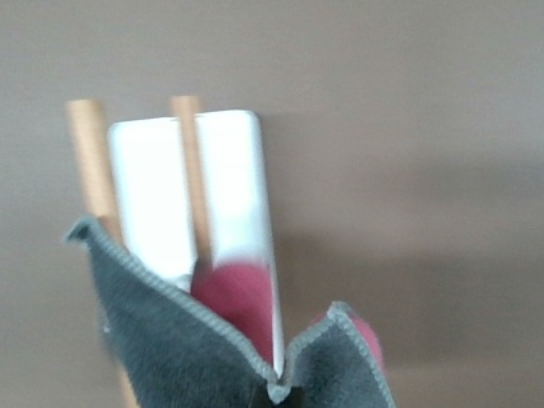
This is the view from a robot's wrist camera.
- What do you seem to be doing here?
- Handling a grey cloth
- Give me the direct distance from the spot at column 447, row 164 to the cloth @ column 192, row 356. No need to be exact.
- 261 millimeters
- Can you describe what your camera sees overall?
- A grey cloth with a stitched edge is bunched up at the bottom of the view, with pinkish-red shapes beside it. Behind it are a shiny white rectangular object and two light wooden sticks, on a plain brownish surface. The picture is somewhat blurry.
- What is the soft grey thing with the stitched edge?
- A cloth
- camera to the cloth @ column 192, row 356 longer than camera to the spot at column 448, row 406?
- No
